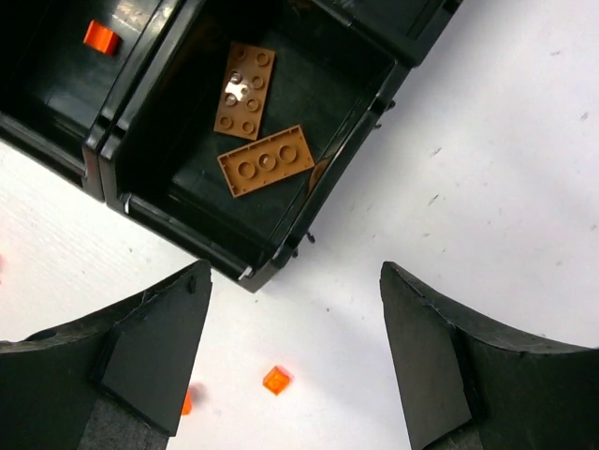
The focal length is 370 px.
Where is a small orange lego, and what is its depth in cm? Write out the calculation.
Position in the image: (277, 379)
Endpoints: (268, 388), (286, 371)
Span in pixels = sqrt((286 - 268)^2 + (388 - 371)^2) = 25 px
True span: about 2.0 cm
Depth = focal length * true span / span in pixels = 370 * 2.0 / 25 = 29.6 cm
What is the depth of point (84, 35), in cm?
26.0
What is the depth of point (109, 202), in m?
0.240
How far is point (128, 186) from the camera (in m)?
0.237
